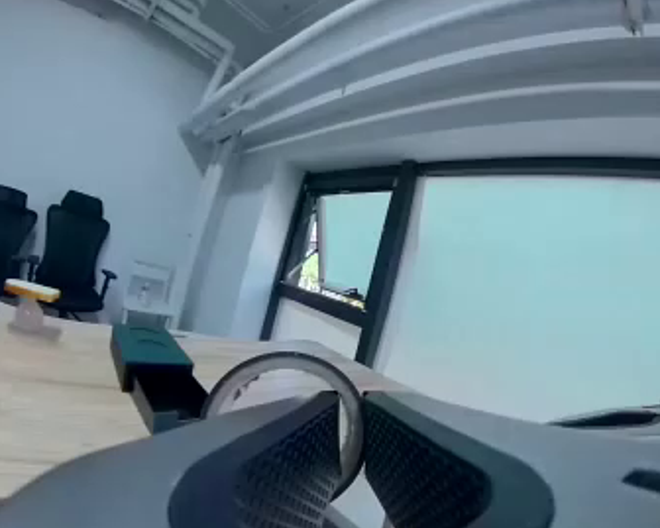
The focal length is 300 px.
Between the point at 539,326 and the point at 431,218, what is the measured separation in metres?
0.767

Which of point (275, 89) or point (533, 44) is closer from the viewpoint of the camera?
point (533, 44)

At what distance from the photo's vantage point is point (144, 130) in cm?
233.8

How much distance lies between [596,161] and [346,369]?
1.347 metres

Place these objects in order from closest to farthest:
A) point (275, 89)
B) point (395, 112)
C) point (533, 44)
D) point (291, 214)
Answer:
point (533, 44)
point (395, 112)
point (275, 89)
point (291, 214)

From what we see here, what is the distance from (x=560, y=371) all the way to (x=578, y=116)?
98.2 cm

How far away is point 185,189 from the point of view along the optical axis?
2.712m

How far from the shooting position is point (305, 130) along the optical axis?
6.412 feet

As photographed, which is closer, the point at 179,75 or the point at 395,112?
the point at 395,112

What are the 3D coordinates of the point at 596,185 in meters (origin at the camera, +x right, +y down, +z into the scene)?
(1.120, -0.327, 0.951)

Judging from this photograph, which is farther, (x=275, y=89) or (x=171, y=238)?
(x=171, y=238)

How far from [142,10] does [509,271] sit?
328.0cm

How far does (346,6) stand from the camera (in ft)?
2.992

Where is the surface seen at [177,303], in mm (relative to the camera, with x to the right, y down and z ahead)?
(-1308, 342, 2428)

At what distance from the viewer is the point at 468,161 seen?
136.7 centimetres

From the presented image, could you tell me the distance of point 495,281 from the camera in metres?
1.228

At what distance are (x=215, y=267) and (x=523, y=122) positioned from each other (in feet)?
7.844

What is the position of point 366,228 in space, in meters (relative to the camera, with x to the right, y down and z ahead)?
(0.249, -0.244, 2.020)

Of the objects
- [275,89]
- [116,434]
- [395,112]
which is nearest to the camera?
[116,434]

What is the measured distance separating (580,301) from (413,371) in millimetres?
846

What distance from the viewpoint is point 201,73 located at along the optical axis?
100.76 inches

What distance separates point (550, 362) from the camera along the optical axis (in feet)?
3.255

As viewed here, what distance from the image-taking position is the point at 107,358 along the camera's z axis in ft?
2.112
